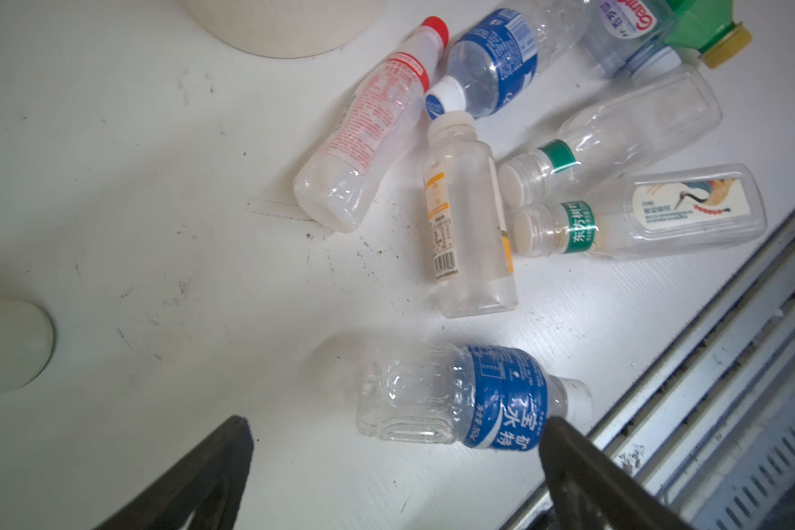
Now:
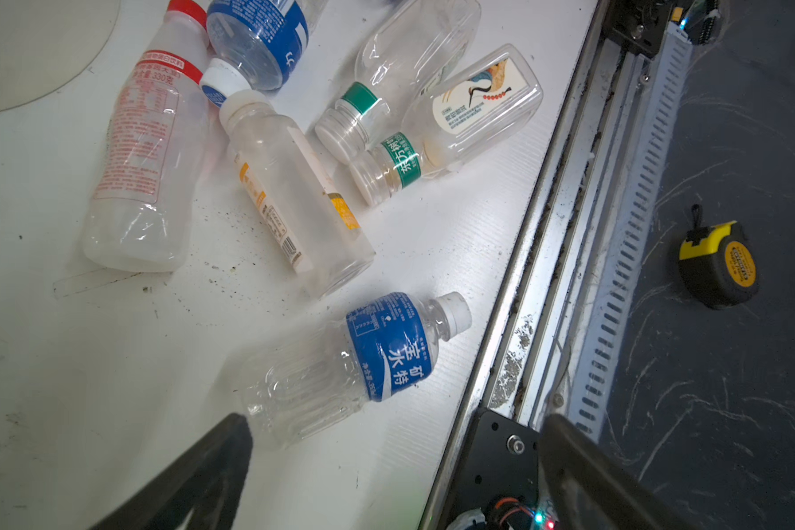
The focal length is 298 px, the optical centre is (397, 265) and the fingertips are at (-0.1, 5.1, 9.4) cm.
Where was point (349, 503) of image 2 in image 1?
[388, 520]
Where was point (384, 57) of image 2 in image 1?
[599, 129]
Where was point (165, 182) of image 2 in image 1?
[374, 161]
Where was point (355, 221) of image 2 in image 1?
[511, 265]
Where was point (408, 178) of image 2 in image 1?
[576, 247]
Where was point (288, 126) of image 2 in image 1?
[489, 156]
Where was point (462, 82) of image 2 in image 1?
[676, 182]
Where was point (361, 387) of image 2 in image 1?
[464, 425]
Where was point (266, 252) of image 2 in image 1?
[411, 251]
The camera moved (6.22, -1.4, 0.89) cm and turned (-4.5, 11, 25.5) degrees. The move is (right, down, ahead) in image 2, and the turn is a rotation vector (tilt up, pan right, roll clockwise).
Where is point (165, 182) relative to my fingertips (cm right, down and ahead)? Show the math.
Same point in image 1: (374, 161)
Lens distortion: small
Corrected for the turn = (374, 161) rotated by (4.5, -11, -25.5) degrees = (263, 164)
Disparity in x = 263 - 165 = 98 px
Pixels from centre = 263 - 397 = -134 px
Depth = (focal length * move right - pixels from centre * move ahead) / disparity = (298 * 6.22 - (-134) * 0.89) / 98 = (1853.56 - (-119.26)) / 98 = 1972.82 / 98 = 20.1 cm
Right of the camera ~ -15.7 cm
Down from the camera ~ -5.3 cm
Offset = (right, down, depth) - fingertips = (-15.7, -5.3, 20.1) - (-0.1, 5.1, 9.4) = (-15.6, -10.4, 10.7) cm
Is that point where the fingertips would close? no
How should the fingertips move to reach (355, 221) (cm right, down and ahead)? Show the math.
Same point in image 1: (511, 265)
Lens distortion: small
Corrected for the turn = (511, 265) rotated by (4.5, -11, -25.5) degrees = (436, 208)
Disparity in x = 436 - 355 = 81 px
Pixels from centre = 436 - 397 = 39 px
Depth = (focal length * move right - pixels from centre * move ahead) / disparity = (298 * 6.22 - 39 * 0.89) / 81 = (1853.56 - 34.71) / 81 = 1818.85 / 81 = 22.5 cm
Right of the camera = (x - centre x) * depth / focal length = (355 - 397) * 22.5 / 298 = -3.2 cm
Down from the camera = (y - centre y) * depth / focal length = (221 - 265) * 22.5 / 298 = -3.3 cm
Offset = (right, down, depth) - fingertips = (-3.2, -3.3, 22.5) - (-0.1, 5.1, 9.4) = (-3.1, -8.4, 13.1) cm
Is that point where the fingertips would close? no
